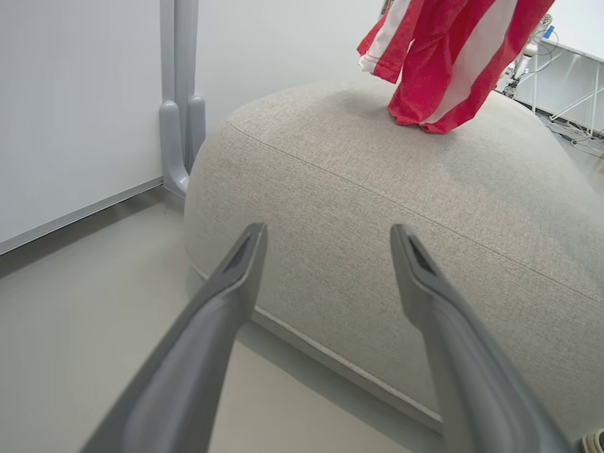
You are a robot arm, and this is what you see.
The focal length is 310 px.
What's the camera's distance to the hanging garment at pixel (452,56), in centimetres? 33.4cm
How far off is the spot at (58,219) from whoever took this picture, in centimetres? 50.0cm
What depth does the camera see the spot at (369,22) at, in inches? 43.7in
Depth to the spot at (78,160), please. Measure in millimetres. 479mm
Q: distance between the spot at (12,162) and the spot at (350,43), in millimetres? 1049mm
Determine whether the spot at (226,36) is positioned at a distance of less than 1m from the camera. Yes
